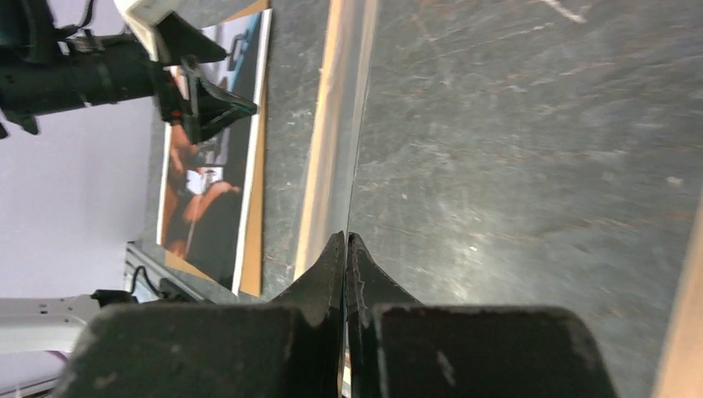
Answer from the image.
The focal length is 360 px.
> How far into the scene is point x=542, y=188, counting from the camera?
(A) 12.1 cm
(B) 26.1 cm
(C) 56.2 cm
B
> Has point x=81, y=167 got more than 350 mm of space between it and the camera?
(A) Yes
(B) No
A
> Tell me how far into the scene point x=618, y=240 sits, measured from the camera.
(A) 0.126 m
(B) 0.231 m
B
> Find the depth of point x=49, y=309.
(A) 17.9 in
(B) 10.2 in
A
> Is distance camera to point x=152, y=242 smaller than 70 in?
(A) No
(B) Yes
B
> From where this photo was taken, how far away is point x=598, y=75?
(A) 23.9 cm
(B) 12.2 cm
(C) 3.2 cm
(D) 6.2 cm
A
